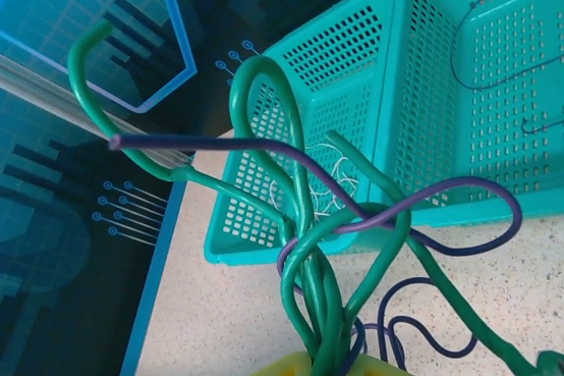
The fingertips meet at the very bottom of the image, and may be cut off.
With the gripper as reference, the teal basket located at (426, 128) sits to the right.
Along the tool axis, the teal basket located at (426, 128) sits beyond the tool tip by 35.0 centimeters.
